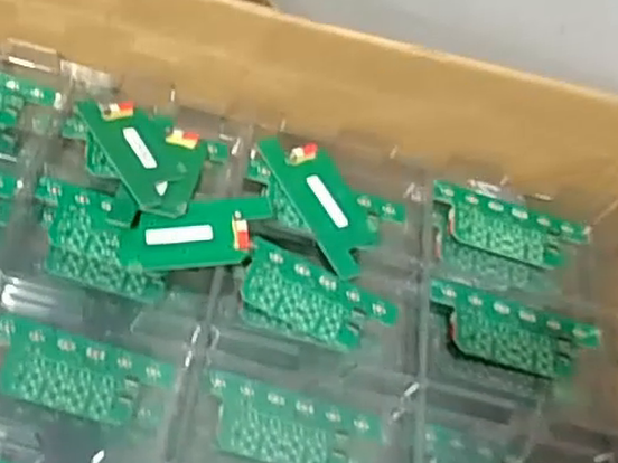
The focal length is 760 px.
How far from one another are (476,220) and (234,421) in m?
0.273

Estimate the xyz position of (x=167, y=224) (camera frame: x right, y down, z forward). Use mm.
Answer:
(-108, -6, 568)

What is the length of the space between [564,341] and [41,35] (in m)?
0.496

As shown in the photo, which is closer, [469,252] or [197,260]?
[197,260]

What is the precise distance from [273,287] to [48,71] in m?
0.278

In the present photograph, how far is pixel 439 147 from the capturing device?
0.686 meters

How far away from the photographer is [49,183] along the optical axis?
0.568m

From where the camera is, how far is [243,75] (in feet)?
2.152

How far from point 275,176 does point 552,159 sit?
24.3cm

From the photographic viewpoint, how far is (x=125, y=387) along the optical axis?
0.532 meters

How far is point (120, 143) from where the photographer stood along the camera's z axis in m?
0.601

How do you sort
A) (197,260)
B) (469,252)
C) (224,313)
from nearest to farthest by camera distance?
(197,260) → (224,313) → (469,252)

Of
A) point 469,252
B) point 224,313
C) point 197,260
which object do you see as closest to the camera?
point 197,260

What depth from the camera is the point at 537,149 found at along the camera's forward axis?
68.5 cm

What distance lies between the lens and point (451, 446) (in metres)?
0.572

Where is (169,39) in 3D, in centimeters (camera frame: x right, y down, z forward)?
(-11.6, -15.9, 62.1)

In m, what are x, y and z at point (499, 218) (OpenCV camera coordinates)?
(0.159, -0.011, 0.679)

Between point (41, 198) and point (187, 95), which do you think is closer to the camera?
point (41, 198)

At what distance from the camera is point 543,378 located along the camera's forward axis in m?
0.618

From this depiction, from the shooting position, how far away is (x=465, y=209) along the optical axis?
0.671m

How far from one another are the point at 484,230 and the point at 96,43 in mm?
363

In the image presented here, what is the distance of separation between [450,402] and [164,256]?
236 millimetres

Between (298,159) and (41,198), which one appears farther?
(298,159)
